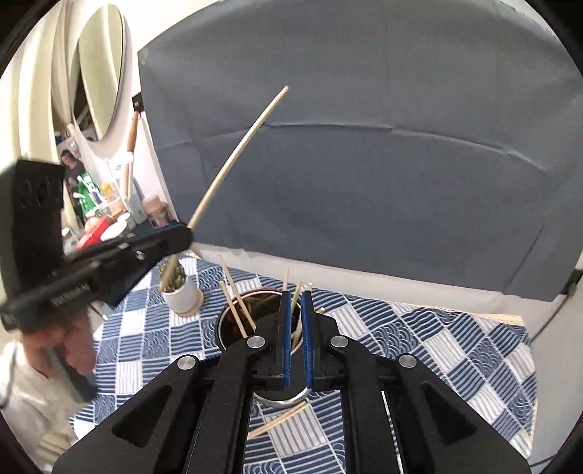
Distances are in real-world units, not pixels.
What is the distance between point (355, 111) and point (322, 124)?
0.197 ft

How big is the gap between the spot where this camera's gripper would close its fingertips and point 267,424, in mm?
270

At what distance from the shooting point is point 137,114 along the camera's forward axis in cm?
44.0

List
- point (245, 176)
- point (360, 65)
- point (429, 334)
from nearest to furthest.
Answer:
point (360, 65), point (429, 334), point (245, 176)

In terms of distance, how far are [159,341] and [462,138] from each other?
2.219 ft

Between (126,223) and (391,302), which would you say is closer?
(391,302)

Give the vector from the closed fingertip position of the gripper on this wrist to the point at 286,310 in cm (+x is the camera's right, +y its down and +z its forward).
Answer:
(-0.3, -0.5, -2.7)

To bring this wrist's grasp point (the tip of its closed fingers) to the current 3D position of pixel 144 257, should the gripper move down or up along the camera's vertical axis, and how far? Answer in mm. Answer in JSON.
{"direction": "up", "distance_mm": 27}

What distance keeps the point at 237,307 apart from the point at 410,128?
1.175 ft

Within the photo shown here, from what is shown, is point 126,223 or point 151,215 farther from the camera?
point 151,215

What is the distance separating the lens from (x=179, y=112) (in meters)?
0.41

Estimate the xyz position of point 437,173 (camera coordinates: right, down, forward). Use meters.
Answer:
(0.241, -0.114, 0.298)

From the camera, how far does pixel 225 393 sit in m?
0.05

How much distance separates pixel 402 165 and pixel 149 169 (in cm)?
67.2

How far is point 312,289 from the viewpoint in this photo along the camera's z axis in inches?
18.71

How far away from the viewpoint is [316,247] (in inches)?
19.57

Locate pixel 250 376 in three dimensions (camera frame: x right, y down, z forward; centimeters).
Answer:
(-1.3, 4.5, 6.5)

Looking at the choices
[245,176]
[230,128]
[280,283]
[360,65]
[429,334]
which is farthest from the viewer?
[280,283]

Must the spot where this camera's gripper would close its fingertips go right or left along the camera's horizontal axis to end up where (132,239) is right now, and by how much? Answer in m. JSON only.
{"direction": "left", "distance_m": 0.108}

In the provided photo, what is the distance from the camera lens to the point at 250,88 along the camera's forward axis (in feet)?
1.09

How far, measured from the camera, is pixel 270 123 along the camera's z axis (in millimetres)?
362

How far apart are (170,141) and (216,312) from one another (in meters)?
0.43

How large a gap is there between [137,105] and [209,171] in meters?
0.33

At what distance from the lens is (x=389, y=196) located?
0.36 metres

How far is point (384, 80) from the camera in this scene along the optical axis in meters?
0.25

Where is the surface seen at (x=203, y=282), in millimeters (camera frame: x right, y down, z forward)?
(-215, 98, 522)

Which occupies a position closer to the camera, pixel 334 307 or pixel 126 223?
pixel 334 307
